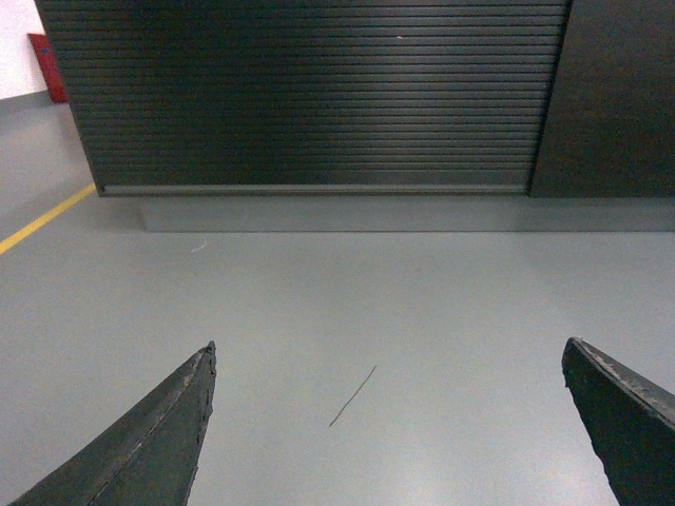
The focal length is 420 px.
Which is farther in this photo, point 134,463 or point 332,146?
point 332,146

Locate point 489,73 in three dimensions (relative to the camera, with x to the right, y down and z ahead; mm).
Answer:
(384, -502, 1125)

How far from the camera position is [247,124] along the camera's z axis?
121.6 centimetres

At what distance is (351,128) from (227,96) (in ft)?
1.174

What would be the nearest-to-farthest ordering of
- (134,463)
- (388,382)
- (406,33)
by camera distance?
(134,463) → (388,382) → (406,33)

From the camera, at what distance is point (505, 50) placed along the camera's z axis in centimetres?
109.6

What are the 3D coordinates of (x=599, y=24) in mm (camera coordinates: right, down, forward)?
(630, -589, 1050)

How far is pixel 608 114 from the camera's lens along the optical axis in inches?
45.35

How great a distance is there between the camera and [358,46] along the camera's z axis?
1.105 m

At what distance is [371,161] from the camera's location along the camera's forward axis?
1256mm

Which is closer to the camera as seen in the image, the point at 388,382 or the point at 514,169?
the point at 388,382

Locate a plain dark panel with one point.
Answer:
(618,95)

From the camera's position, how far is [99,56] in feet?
3.737

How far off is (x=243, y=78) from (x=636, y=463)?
4.096ft

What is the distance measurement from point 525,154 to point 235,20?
0.874m

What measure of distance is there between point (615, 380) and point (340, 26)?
1175 mm

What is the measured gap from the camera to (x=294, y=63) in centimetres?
113.0

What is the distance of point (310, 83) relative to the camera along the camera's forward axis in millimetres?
1154
